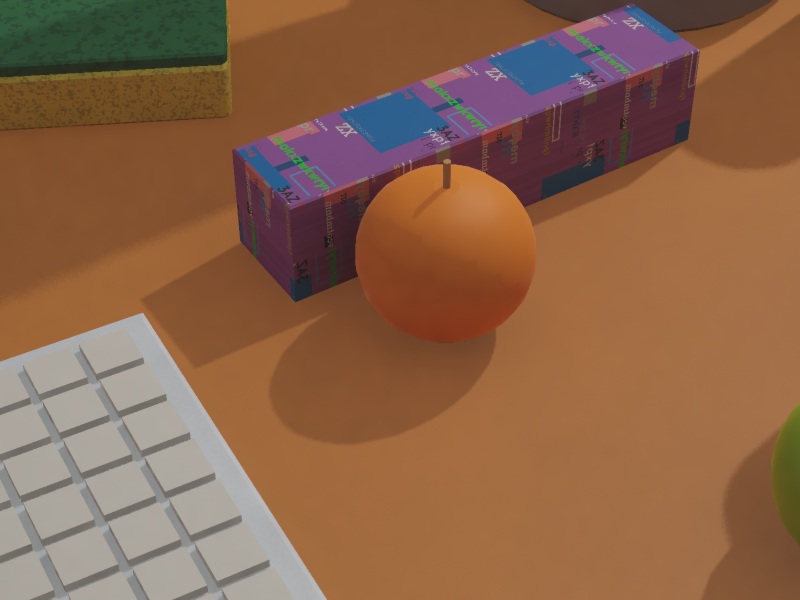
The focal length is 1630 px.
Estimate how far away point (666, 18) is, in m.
0.69
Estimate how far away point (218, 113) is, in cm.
65.0
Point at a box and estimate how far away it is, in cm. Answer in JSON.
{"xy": [473, 118], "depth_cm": 57.9}
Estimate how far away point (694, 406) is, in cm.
53.0
